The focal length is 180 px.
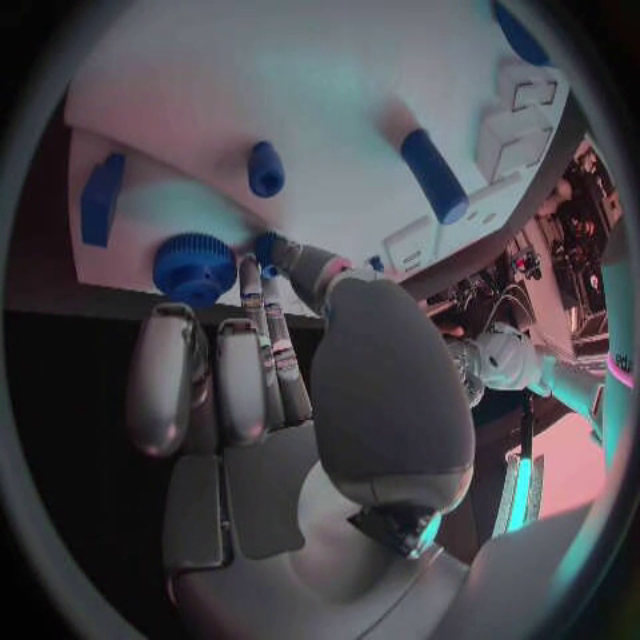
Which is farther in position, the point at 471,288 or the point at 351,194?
the point at 471,288

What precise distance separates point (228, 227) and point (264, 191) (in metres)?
0.051

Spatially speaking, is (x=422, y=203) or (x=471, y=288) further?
(x=471, y=288)

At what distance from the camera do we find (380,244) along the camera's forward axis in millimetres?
174

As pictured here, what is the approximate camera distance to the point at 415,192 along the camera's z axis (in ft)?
0.346

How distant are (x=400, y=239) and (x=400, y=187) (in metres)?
0.070

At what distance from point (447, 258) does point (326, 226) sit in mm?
277

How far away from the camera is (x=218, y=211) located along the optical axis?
84 millimetres

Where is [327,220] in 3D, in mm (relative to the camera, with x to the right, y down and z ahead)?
(9, -54, 115)

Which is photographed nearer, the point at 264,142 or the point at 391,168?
the point at 264,142

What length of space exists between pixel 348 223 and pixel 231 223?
0.082 metres

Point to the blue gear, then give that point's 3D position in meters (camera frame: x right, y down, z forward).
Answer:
(195, 264), at (-0.076, -0.028, 0.097)

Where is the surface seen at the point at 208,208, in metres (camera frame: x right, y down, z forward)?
(-0.057, -0.048, 0.080)

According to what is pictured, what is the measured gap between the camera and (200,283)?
101mm

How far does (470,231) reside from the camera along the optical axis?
0.590ft

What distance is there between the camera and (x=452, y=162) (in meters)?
0.081

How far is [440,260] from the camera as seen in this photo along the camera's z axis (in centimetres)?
26.8

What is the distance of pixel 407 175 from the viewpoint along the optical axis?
0.087 metres
